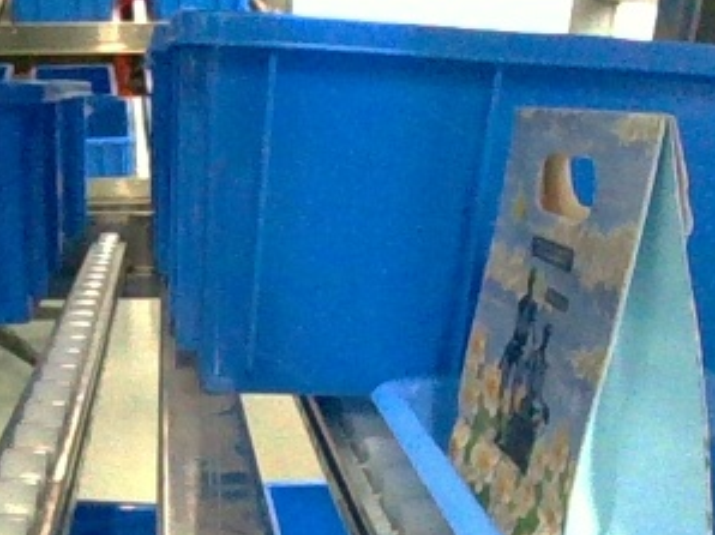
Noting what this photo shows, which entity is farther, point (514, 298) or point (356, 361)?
point (356, 361)

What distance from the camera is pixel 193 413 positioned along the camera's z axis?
432 millimetres

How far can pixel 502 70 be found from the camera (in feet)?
1.46

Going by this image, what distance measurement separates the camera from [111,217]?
1083 mm

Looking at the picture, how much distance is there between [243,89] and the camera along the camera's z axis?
423 millimetres

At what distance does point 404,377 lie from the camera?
0.48 m

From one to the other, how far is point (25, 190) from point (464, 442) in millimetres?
420

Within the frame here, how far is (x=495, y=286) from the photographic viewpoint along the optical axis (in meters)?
0.39

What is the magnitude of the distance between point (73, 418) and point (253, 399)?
93mm

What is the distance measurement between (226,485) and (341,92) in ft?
0.59

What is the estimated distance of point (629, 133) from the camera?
0.29m

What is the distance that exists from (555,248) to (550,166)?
3.5 cm

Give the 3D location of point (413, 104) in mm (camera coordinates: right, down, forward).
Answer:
(24, -70, 443)

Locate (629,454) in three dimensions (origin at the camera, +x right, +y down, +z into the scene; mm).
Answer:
(81, 57, 297)

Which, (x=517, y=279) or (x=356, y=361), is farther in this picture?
(x=356, y=361)

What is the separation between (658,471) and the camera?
29.7 cm

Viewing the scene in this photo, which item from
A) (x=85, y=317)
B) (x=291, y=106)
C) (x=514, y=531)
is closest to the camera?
(x=514, y=531)

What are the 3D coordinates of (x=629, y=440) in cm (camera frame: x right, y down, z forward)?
(8.1, 5.2, 29.6)

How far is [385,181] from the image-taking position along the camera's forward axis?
1.475 feet

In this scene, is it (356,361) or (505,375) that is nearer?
(505,375)

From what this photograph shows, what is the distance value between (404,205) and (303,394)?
0.12 metres

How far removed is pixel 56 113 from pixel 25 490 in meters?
0.46

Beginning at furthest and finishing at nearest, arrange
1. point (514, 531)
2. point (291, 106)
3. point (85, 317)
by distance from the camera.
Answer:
1. point (85, 317)
2. point (291, 106)
3. point (514, 531)
